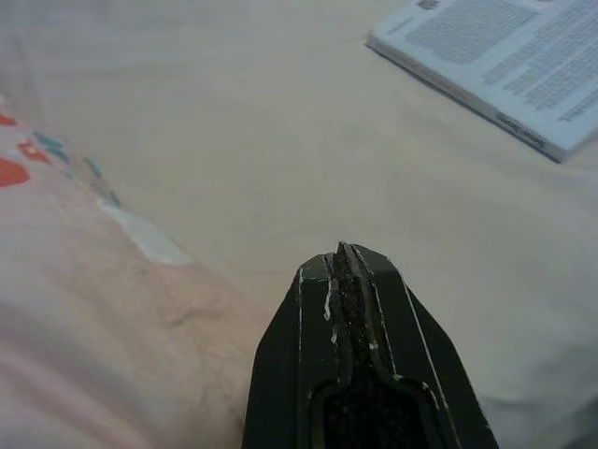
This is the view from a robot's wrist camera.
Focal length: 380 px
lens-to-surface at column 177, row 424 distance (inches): 4
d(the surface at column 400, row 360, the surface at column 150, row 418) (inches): 3
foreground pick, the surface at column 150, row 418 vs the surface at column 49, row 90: surface at column 150, row 418
